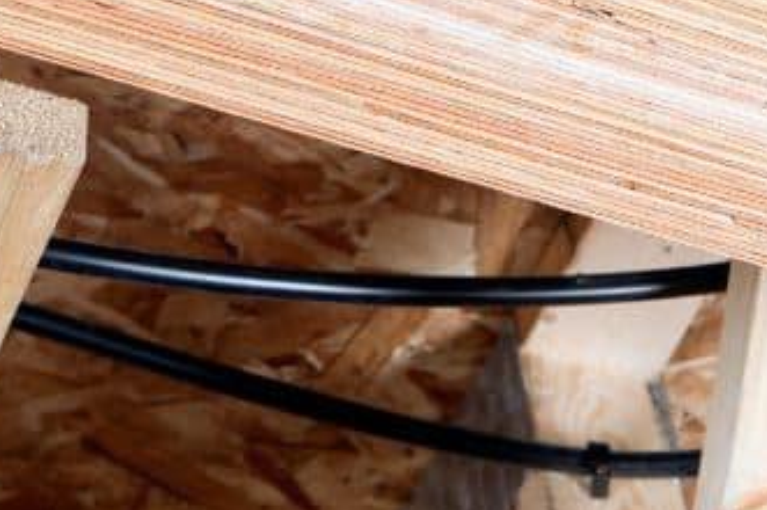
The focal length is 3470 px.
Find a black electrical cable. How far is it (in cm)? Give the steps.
Position in the image: (383, 281)
Edge pixels: (40, 263), (721, 290)
Size in pixels = √((721 − 40)² + (290 − 263)²) = 682 px
True size ≈ 35.3 cm
Depth = focal length × true size / size in pixels = 3470 × 35.3 / 682 = 179.6 cm
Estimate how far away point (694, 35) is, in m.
1.298
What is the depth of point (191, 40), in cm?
128.8
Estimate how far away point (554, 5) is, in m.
1.292
